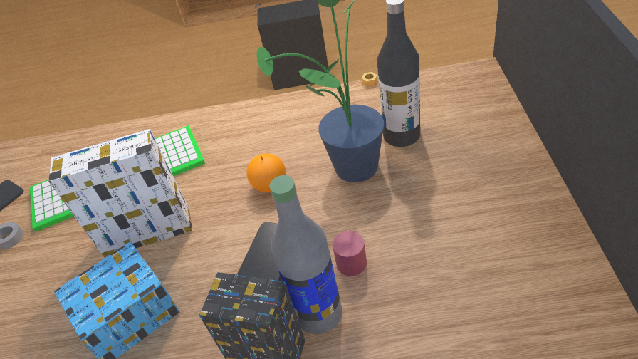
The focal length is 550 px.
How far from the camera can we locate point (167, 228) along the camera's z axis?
100.3 cm

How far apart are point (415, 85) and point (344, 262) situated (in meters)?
0.36

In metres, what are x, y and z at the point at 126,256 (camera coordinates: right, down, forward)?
(-0.315, 0.125, 0.892)

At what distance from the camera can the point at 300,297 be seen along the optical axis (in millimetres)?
768

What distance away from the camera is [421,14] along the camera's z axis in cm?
274.9

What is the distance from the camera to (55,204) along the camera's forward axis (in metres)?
1.11

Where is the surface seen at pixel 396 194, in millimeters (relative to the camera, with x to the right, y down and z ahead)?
(143, 28, 1013)

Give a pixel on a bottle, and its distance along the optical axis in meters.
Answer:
(399, 80), 0.980 meters

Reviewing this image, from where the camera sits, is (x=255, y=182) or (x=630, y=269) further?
(x=255, y=182)

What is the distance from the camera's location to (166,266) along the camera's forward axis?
976 mm

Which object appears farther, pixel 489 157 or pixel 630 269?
pixel 489 157

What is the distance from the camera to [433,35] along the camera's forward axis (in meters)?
2.60

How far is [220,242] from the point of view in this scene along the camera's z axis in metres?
1.00

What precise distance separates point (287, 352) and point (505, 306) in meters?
0.34

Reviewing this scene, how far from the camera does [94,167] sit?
2.849 ft

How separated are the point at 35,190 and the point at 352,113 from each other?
0.68 meters

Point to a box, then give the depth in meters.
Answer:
(252, 318), 0.686 meters

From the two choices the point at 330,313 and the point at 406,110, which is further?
the point at 406,110

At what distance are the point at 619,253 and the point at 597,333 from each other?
0.13 meters
